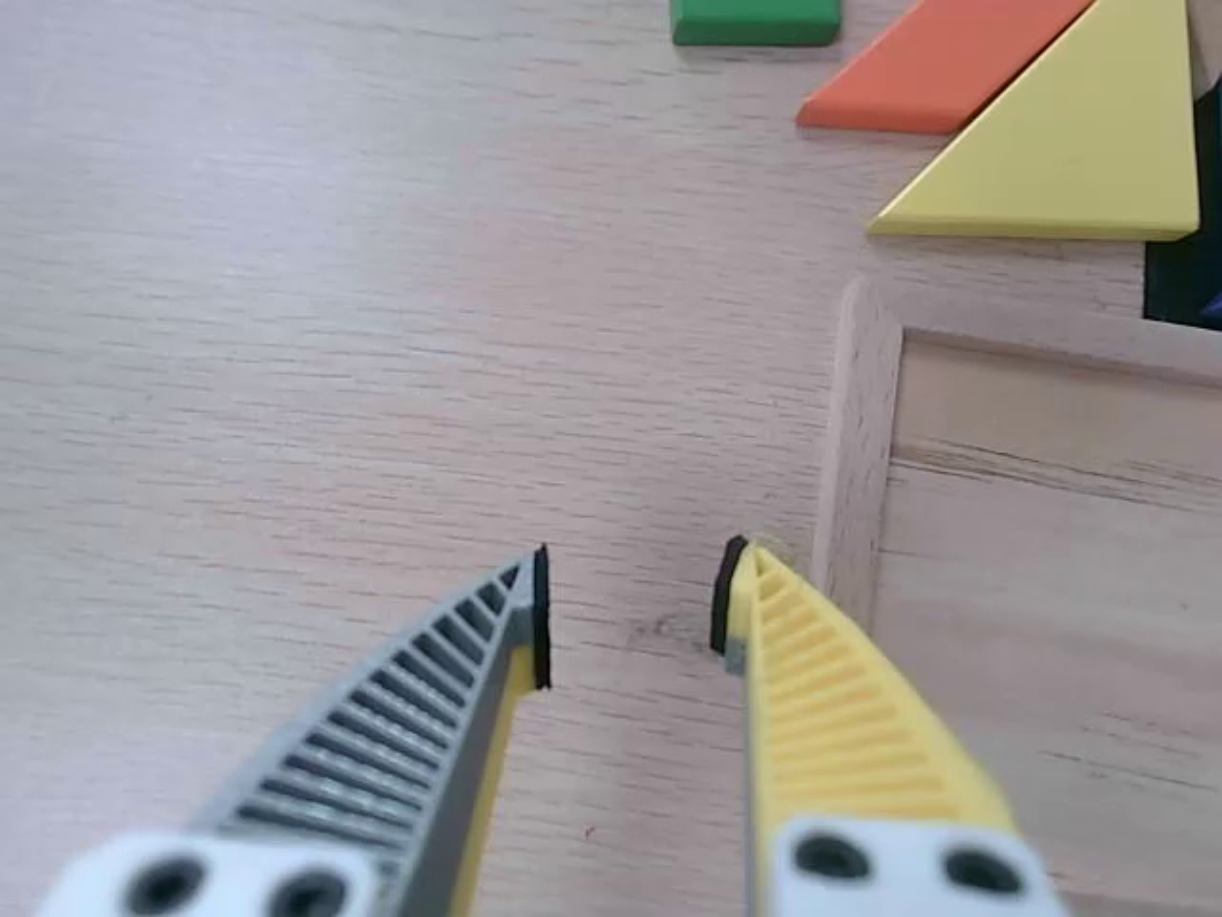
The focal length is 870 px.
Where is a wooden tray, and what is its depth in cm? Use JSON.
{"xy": [860, 440], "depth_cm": 17.3}
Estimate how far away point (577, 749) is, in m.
0.17
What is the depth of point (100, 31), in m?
0.18
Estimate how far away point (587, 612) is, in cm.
16.8
